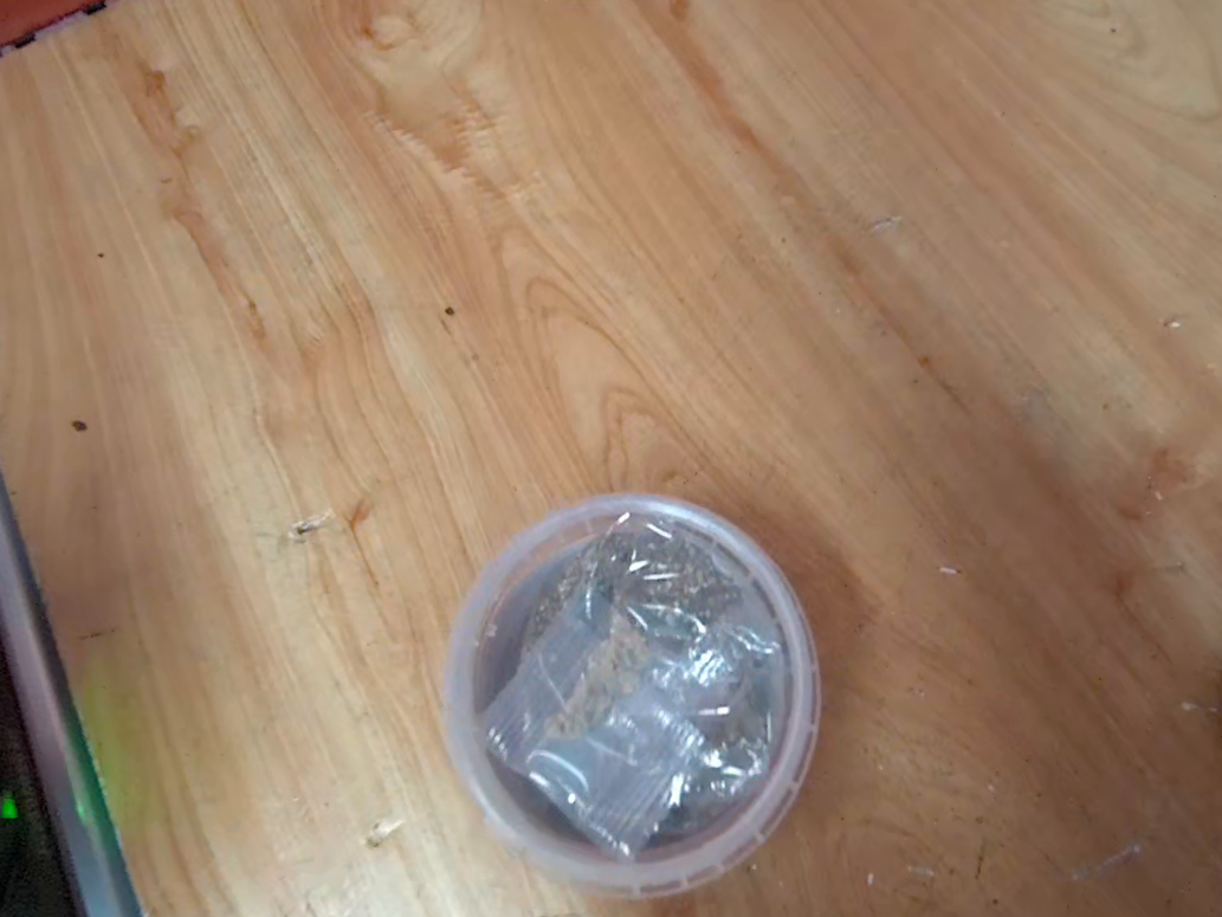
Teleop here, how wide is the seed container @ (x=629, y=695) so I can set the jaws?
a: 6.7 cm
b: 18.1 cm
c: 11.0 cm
a
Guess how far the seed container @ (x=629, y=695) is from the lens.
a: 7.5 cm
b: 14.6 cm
b
